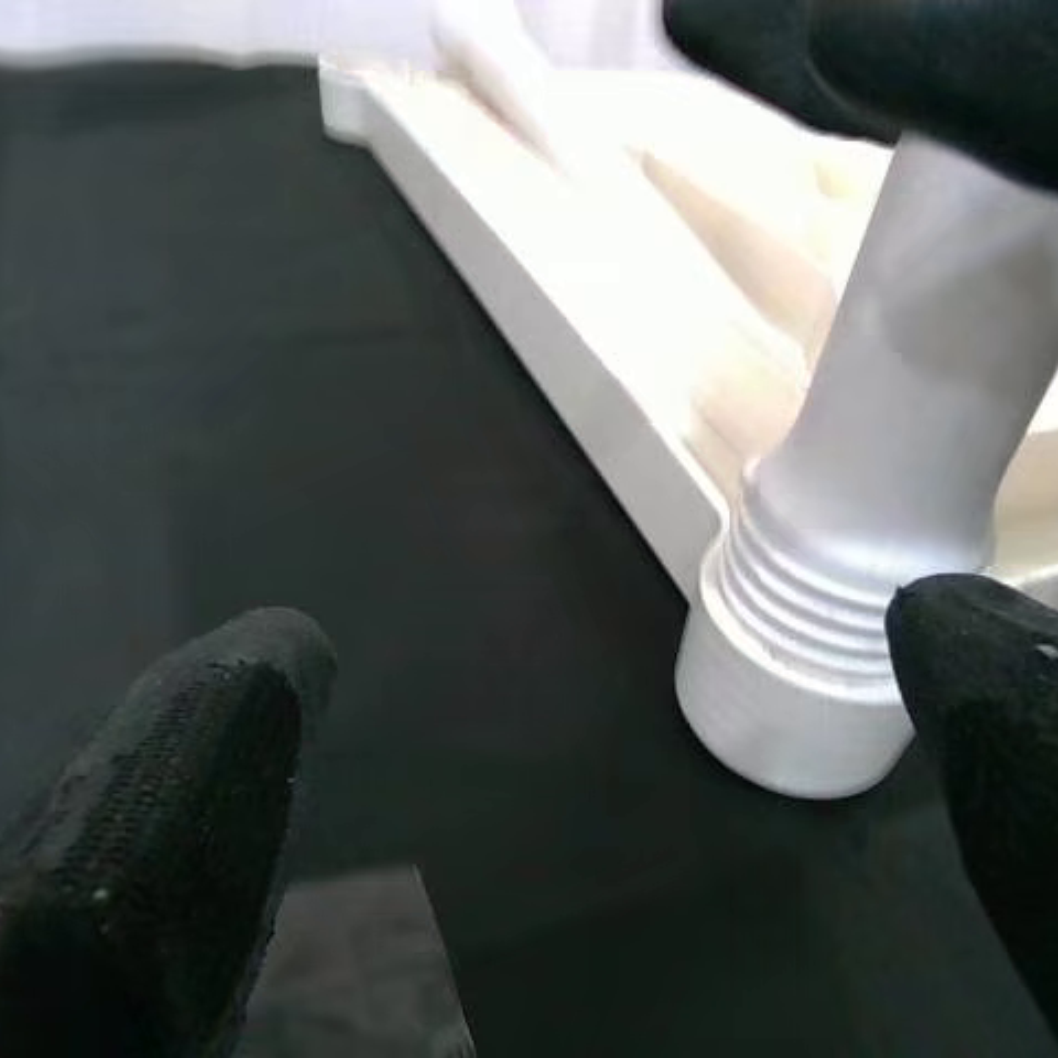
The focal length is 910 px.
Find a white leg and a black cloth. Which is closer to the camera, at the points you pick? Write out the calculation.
White leg: at (977, 276), depth ≈ 13.5 cm
Black cloth: at (175, 380), depth ≈ 30.5 cm
Comparison: 13.5 < 30.5
Closer to the camera: white leg
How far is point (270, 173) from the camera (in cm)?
46.8
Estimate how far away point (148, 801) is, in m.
0.064
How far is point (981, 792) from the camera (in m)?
0.079
